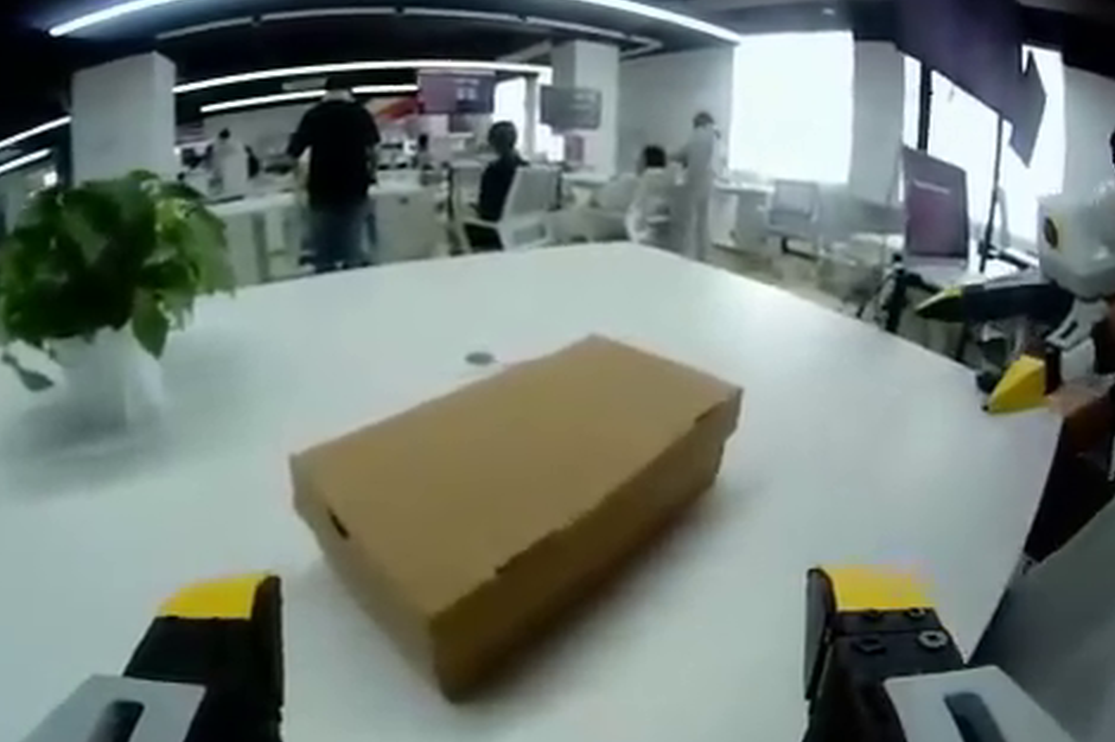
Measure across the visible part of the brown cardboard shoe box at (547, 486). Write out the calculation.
True size ~ 16.6 cm
Edge pixels: (465, 387), (616, 571)
Apparent size = sqrt((616 - 465)**2 + (571 - 387)**2) = 238 px
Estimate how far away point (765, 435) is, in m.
0.480
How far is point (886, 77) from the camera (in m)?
3.478
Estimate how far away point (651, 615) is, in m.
0.284
